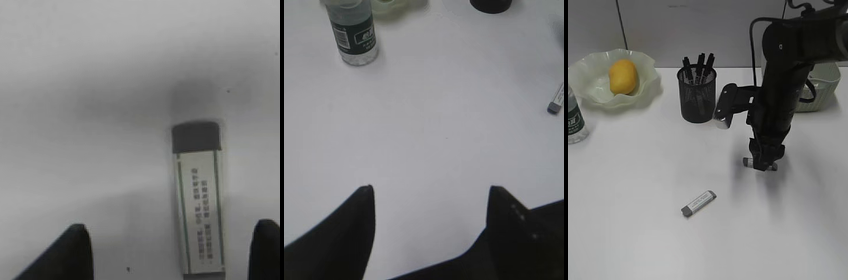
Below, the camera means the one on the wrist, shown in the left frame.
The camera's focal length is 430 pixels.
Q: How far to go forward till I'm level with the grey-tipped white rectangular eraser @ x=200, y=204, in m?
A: Still 0.027 m.
